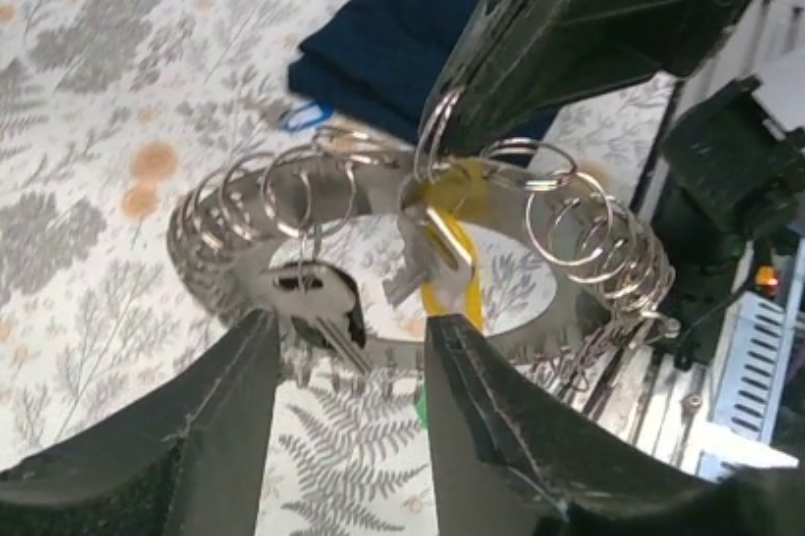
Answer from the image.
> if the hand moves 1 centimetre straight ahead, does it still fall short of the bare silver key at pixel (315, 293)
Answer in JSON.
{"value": true}
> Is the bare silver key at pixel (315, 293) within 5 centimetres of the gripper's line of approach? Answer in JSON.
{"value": true}
